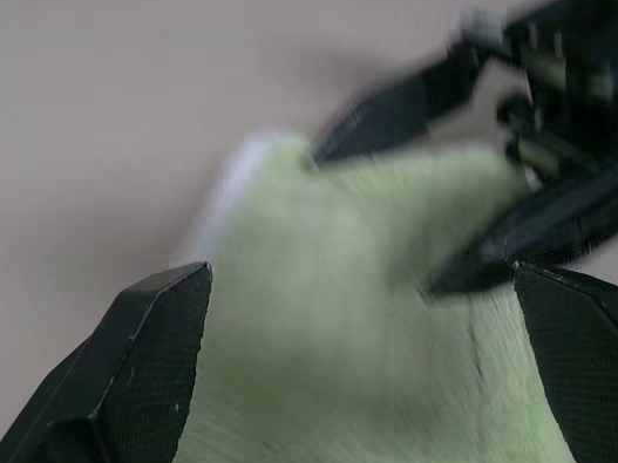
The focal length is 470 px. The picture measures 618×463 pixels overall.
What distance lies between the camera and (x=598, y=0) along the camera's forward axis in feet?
0.42

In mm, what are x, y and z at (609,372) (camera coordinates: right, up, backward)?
(46, -22, -69)

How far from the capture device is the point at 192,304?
9.3 cm

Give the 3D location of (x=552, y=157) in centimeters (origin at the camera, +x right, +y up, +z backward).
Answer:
(8.1, 2.5, -15.1)

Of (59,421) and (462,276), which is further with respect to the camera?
(462,276)

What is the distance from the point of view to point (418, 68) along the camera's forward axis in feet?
0.57

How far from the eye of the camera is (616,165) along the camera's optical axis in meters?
0.12

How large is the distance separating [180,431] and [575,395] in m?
0.07

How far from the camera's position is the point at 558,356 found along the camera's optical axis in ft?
0.28

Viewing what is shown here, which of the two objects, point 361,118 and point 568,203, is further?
point 361,118

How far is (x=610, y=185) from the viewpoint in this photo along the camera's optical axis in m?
0.12

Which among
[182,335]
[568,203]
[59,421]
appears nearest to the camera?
[59,421]

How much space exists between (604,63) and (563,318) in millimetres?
80

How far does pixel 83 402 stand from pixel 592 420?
77 mm

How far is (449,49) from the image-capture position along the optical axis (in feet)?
0.58

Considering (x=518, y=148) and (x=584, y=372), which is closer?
(x=584, y=372)

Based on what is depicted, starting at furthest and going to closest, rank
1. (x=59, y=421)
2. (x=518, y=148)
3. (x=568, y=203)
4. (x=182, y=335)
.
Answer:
(x=518, y=148) → (x=568, y=203) → (x=182, y=335) → (x=59, y=421)

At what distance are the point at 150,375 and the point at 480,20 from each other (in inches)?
6.54

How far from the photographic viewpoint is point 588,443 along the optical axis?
0.246 feet

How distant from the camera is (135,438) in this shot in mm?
65

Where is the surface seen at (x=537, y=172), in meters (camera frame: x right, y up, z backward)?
(0.081, 0.021, -0.161)

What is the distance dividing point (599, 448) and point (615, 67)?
100 mm
